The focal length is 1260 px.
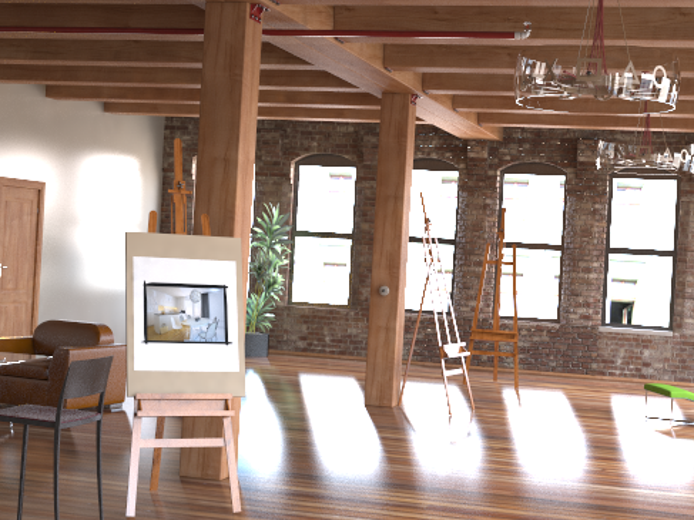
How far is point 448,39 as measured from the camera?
930 cm

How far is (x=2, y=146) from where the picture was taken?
14307 mm

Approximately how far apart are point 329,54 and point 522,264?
752cm

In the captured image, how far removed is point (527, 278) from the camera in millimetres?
16995

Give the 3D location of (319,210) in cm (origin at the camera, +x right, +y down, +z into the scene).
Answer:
(-38, -71, 1787)

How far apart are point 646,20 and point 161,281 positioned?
156 inches

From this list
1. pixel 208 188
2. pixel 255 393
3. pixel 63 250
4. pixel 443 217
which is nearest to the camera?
pixel 208 188

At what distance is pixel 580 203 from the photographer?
54.6 feet

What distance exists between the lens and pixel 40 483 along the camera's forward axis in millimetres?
7773

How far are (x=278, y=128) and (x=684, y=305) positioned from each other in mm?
6080

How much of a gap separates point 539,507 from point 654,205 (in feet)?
31.1

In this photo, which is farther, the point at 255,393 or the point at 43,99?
the point at 43,99

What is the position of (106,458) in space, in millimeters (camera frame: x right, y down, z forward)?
(-1657, 1365, 8772)

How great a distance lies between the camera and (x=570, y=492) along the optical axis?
8.37 m

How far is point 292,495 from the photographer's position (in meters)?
7.81

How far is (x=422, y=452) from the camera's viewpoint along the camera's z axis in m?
9.72

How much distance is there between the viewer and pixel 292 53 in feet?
33.4

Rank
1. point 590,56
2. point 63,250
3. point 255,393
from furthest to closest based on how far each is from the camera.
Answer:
point 63,250 > point 255,393 > point 590,56

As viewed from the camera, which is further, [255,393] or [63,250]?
[63,250]

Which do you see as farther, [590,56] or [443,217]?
[443,217]

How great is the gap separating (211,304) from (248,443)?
2.56 m

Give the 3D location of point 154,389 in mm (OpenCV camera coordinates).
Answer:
(-1083, 731, 7167)

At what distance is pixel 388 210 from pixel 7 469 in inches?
207
